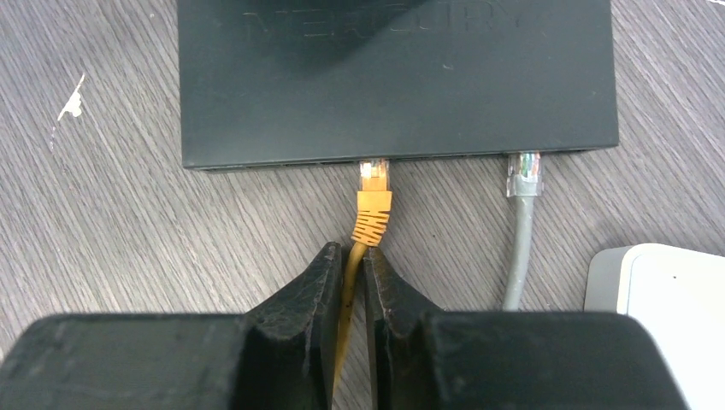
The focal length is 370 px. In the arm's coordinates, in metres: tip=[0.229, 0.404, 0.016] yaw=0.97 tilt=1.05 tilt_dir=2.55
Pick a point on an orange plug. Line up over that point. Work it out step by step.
Orange plug: pixel (375, 192)
Where the gripper would land: (350, 254)
Error right in the image ≈ 0.009 m
Error up in the image ≈ 0.022 m
Image right, in the arm's axes = (cos(yaw), sin(yaw)) = (cos(0.97), sin(0.97)) = (0.565, 0.825)
Image up, in the arm's axes = (-sin(yaw), cos(yaw)) = (-0.825, 0.565)
Move = error right * image right + error up * image up = 0.009 * (0.565, 0.825) + 0.022 * (-0.825, 0.565) = (-0.013, 0.020) m
Goal = tip + move = (0.229, 0.404) + (-0.013, 0.020) = (0.216, 0.424) m
Length of the move = sqrt((-0.013)^2 + 0.020^2) = 0.024 m
Lined up to begin with (within 0.02 m)? 0.024 >= 0.02, so no
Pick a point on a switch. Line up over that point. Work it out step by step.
Switch: pixel (394, 77)
Where the gripper would land: (350, 254)
Error right in the image ≈ 0.016 m
Error up in the image ≈ 0.063 m
Image right, in the arm's axes = (cos(yaw), sin(yaw)) = (cos(0.97), sin(0.97)) = (0.565, 0.825)
Image up, in the arm's axes = (-sin(yaw), cos(yaw)) = (-0.825, 0.565)
Move = error right * image right + error up * image up = 0.016 * (0.565, 0.825) + 0.063 * (-0.825, 0.565) = (-0.043, 0.049) m
Goal = tip + move = (0.229, 0.404) + (-0.043, 0.049) = (0.186, 0.453) m
Length of the move = sqrt((-0.043)^2 + 0.049^2) = 0.065 m
Lined up to begin with (within 0.02 m)? 0.065 >= 0.02, so no
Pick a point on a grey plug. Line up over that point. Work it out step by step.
Grey plug: pixel (524, 175)
Where the gripper would land: (350, 254)
Error right in the image ≈ 0.070 m
Error up in the image ≈ 0.031 m
Image right, in the arm's axes = (cos(yaw), sin(yaw)) = (cos(0.97), sin(0.97)) = (0.565, 0.825)
Image up, in the arm's axes = (-sin(yaw), cos(yaw)) = (-0.825, 0.565)
Move = error right * image right + error up * image up = 0.070 * (0.565, 0.825) + 0.031 * (-0.825, 0.565) = (0.014, 0.075) m
Goal = tip + move = (0.229, 0.404) + (0.014, 0.075) = (0.243, 0.479) m
Length of the move = sqrt(0.014^2 + 0.075^2) = 0.076 m
Lined up to begin with (within 0.02 m)? 0.076 >= 0.02, so no
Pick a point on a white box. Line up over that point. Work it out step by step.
White box: pixel (668, 299)
Where the gripper would land: (350, 254)
Error right in the image ≈ 0.110 m
Error up in the image ≈ -0.017 m
Image right, in the arm's axes = (cos(yaw), sin(yaw)) = (cos(0.97), sin(0.97)) = (0.565, 0.825)
Image up, in the arm's axes = (-sin(yaw), cos(yaw)) = (-0.825, 0.565)
Move = error right * image right + error up * image up = 0.110 * (0.565, 0.825) + (-0.017) * (-0.825, 0.565) = (0.076, 0.081) m
Goal = tip + move = (0.229, 0.404) + (0.076, 0.081) = (0.305, 0.485) m
Length of the move = sqrt(0.076^2 + 0.081^2) = 0.111 m
Lined up to begin with (within 0.02 m)? 0.111 >= 0.02, so no
